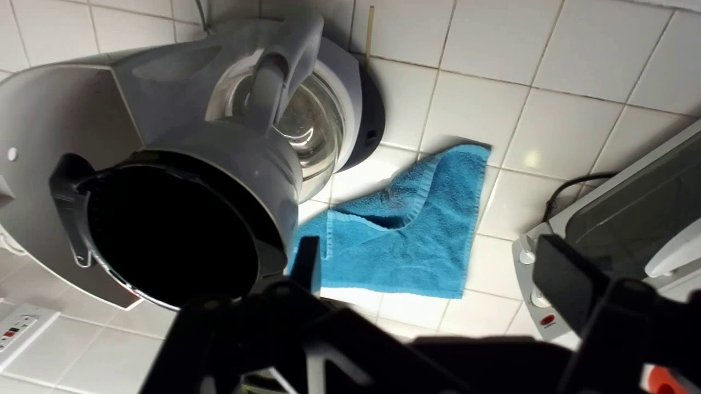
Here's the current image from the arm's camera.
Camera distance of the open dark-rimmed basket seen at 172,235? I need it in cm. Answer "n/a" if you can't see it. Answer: 29.6
